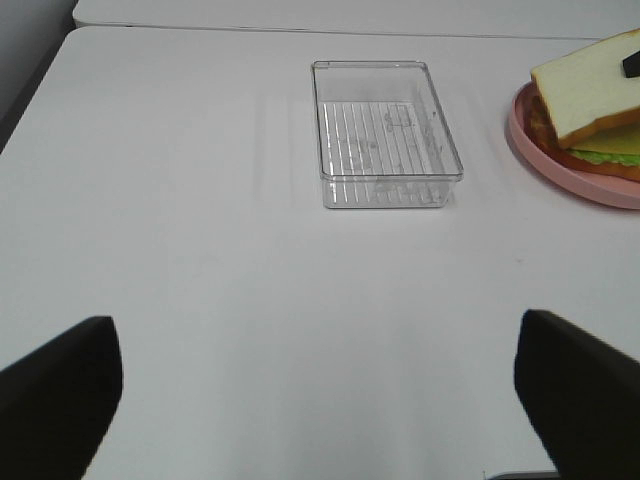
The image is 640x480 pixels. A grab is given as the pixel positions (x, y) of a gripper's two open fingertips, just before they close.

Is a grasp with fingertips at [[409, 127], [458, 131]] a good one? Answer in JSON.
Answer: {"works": true}

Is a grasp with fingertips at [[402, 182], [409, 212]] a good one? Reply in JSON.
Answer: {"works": true}

